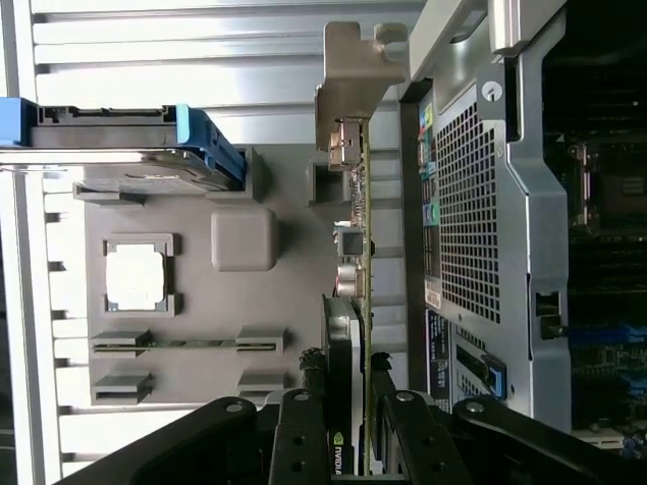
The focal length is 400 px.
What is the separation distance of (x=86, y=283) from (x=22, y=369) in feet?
0.289

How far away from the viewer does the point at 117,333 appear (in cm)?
30.7

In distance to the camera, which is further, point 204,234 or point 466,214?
point 204,234

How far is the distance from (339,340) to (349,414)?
0.024 meters

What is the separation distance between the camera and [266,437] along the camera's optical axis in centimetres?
9.7

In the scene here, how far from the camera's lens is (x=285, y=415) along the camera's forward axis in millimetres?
97

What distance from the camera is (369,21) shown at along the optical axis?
32.3 centimetres

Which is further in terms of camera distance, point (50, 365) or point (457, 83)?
point (50, 365)

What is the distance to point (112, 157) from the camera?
17.3 cm

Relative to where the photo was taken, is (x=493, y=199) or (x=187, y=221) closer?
(x=493, y=199)

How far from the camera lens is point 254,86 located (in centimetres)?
32.3

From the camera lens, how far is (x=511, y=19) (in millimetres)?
164

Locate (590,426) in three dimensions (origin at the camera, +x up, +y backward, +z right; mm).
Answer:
(-146, -312, 211)

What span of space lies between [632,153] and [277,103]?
0.281 m

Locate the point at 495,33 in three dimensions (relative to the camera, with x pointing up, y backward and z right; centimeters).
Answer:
(8.9, -17.0, 7.3)

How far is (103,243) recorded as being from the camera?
303 mm

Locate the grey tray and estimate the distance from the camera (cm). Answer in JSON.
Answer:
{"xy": [202, 315], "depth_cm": 31.9}

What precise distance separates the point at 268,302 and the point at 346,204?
0.100 meters
